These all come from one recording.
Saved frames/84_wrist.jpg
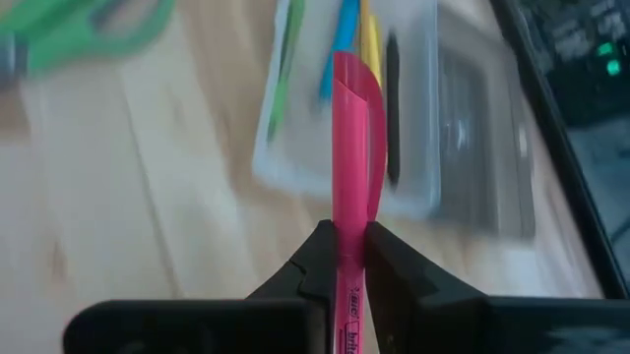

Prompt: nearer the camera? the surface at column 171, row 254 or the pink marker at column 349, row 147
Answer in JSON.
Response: {"answer": "pink marker at column 349, row 147"}

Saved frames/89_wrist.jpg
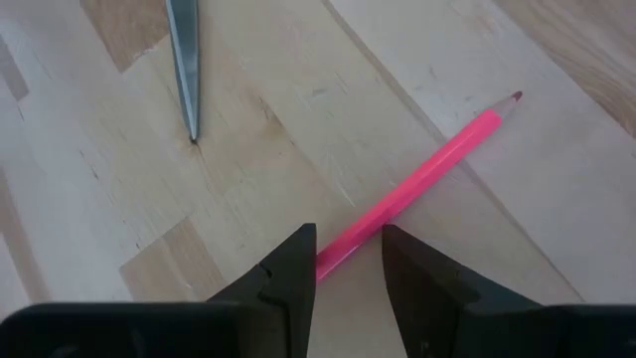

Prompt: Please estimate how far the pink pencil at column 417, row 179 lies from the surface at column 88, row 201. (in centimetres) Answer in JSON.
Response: {"answer_cm": 13.8}

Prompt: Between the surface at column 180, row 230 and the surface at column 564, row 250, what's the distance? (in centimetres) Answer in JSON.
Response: {"answer_cm": 13.6}

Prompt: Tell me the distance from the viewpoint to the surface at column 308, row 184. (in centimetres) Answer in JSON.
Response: {"answer_cm": 12.0}

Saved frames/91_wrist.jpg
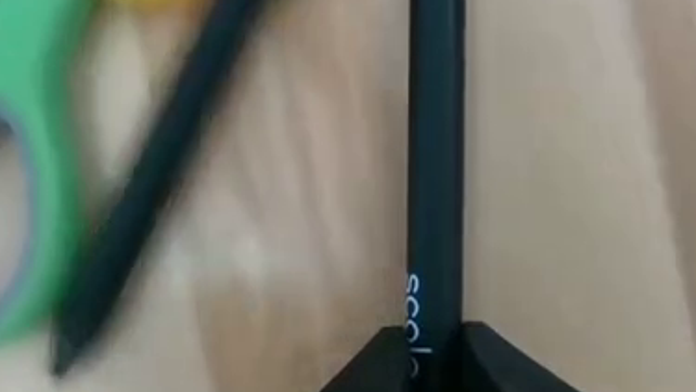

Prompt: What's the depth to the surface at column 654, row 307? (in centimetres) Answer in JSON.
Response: {"answer_cm": 10.7}

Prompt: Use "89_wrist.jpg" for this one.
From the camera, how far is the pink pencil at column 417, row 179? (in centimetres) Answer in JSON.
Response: {"answer_cm": 11.0}

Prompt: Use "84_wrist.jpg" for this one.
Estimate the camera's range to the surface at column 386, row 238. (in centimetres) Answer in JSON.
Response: {"answer_cm": 9.0}

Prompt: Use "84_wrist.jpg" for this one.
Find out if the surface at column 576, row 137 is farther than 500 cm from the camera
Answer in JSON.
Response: {"answer": false}

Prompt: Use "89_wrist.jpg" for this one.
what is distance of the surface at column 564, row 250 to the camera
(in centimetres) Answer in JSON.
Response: {"answer_cm": 10.0}

